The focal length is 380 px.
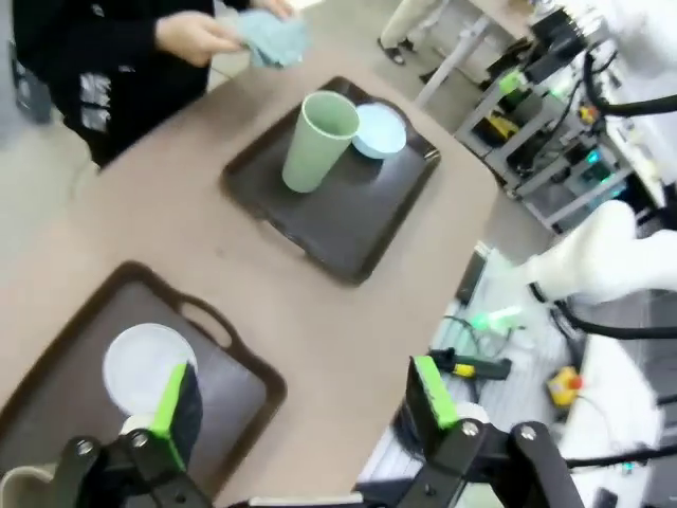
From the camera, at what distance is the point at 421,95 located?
2073 mm

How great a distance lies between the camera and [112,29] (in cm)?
41.6

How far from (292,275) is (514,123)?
225.4 cm

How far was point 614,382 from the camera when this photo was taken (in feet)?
2.98

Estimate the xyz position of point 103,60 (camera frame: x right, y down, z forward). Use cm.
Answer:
(-34.0, -30.1, 44.8)

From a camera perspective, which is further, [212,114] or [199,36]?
[212,114]

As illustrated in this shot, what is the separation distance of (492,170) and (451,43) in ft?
4.75

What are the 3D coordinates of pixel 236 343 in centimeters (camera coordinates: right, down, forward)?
(-12.6, 10.9, 49.6)

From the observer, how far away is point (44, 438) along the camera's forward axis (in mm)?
361

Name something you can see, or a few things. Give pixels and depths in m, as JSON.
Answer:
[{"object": "white bowl", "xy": [143, 361], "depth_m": 0.419}]

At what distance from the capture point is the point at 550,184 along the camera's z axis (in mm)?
2541

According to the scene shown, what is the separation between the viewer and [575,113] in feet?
5.77

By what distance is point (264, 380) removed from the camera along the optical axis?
503 millimetres

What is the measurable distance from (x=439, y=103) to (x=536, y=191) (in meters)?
0.92

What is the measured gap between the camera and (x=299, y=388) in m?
0.52

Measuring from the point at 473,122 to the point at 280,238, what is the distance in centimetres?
188.4

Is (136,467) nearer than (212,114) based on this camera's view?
Yes
